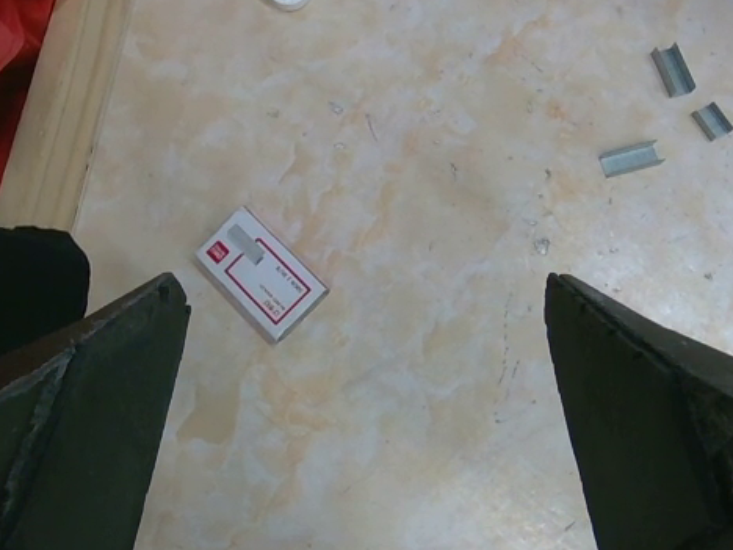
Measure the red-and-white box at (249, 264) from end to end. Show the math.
Actual size ≈ 6.8 cm
Edge pixels: (216, 231), (301, 317)
Apparent size = √((301 − 216)² + (317 − 231)²) = 121 px
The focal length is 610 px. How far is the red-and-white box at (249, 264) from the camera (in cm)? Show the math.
Distance = focal length × actual size / apparent size = 610 × 6.8 / 121 = 34.3 cm
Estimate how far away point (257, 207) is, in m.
0.36
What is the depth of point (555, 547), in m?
0.30
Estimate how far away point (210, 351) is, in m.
0.33
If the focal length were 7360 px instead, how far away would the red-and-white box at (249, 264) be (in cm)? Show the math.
Distance = focal length × actual size / apparent size = 7360 × 6.8 / 121 = 413.6 cm
